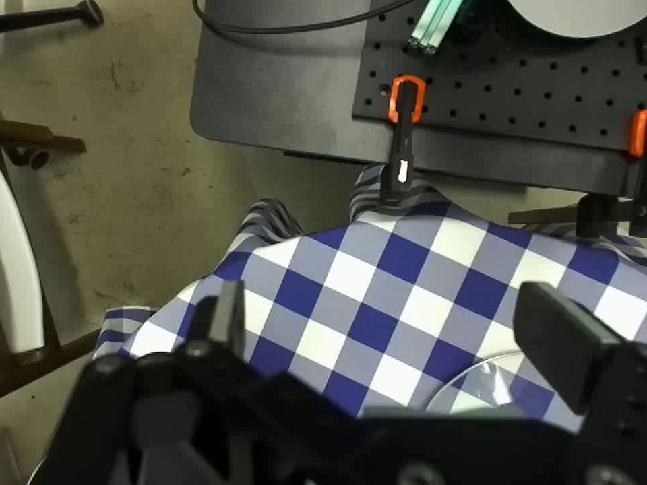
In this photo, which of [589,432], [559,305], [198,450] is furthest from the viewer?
[559,305]

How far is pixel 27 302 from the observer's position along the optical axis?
110.6cm

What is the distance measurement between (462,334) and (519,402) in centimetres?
9.1

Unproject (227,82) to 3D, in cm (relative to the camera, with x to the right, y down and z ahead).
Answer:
(-10.4, -17.3, 52.7)

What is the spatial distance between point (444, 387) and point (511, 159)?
0.812ft

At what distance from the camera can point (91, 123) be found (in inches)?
58.07

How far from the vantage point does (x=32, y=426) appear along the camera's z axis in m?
1.630

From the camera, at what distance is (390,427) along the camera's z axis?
91 millimetres

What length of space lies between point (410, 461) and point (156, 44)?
62.55 inches

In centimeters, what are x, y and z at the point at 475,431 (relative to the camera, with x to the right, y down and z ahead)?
(2.8, 3.5, 9.5)

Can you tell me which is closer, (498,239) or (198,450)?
(198,450)

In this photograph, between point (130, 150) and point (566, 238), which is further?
point (130, 150)

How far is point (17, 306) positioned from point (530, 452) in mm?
1250

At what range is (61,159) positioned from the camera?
1.493m

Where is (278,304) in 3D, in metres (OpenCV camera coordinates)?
(-0.051, 0.069, 0.548)

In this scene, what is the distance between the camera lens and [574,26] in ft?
1.560

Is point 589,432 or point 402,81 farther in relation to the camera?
point 402,81

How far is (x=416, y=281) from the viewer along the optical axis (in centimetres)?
53.8

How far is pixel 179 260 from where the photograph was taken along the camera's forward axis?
1.500 m

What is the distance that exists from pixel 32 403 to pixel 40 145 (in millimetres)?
909

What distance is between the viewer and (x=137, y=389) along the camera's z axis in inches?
3.99

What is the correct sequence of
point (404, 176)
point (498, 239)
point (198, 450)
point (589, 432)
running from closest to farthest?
point (589, 432)
point (198, 450)
point (404, 176)
point (498, 239)

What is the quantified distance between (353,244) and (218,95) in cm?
21.8
